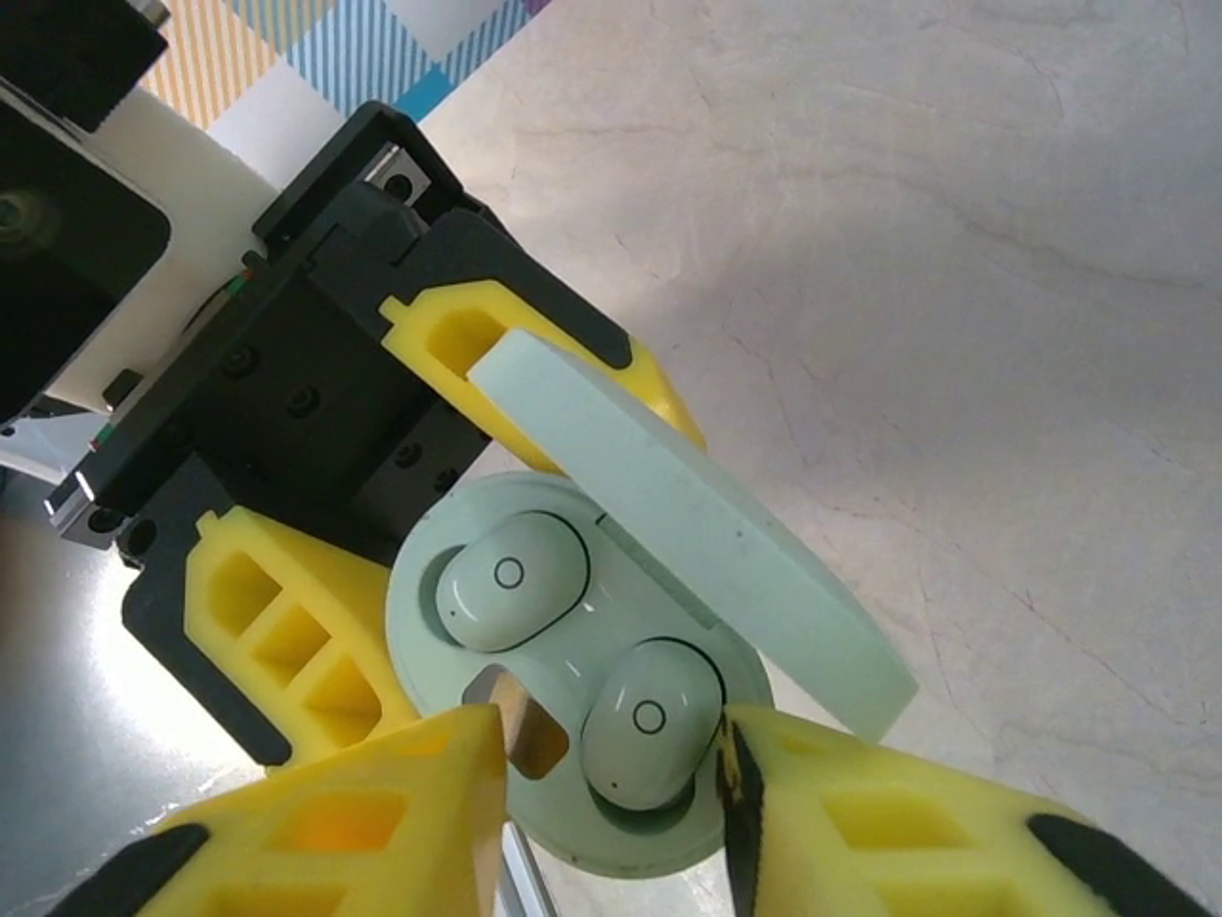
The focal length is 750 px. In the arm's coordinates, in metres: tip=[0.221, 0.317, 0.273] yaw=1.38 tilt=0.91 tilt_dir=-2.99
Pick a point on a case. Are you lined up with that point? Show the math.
Case: pixel (558, 660)
Going straight down, the gripper lands at: (614, 744)
Offset right in the picture ≈ -0.007 m
Offset up in the picture ≈ 0.011 m
Picture right, in the arm's axes = (cos(yaw), sin(yaw)) = (cos(1.38), sin(1.38)) = (0.190, 0.982)
Picture up, in the arm's axes = (-sin(yaw), cos(yaw)) = (-0.982, 0.190)
Move = offset right × picture right + offset up × picture up = -0.007 × (0.190, 0.982) + 0.011 × (-0.982, 0.190) = (-0.012, -0.005) m
Goal = tip + move = (0.221, 0.317) + (-0.012, -0.005) = (0.209, 0.312) m
Length of the move = √((-0.012)² + (-0.005)²) = 0.013 m
Lined up (within 0.02 m)? 0.013 < 0.02, so yes
